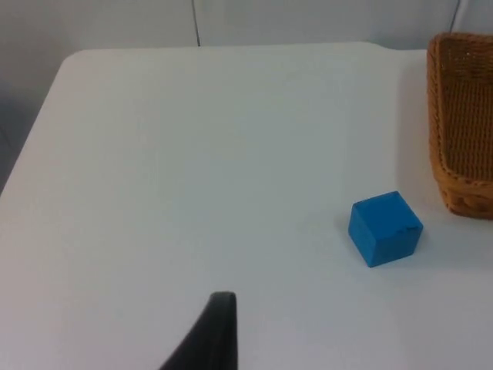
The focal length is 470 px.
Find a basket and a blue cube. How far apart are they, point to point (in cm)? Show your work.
Basket: at (459, 57), depth ≈ 64.7 cm
Blue cube: at (386, 229), depth ≈ 44.9 cm
Difference across the image ≈ 26.8 cm
Depth difference = 64.7 - 44.9 = 19.8 cm
Total distance = √(difference across the image² + depth difference²) = √(26.8² + 19.8²) = 33.3 cm
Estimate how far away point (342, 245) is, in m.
0.498
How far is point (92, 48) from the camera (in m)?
0.756
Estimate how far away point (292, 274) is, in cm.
47.6
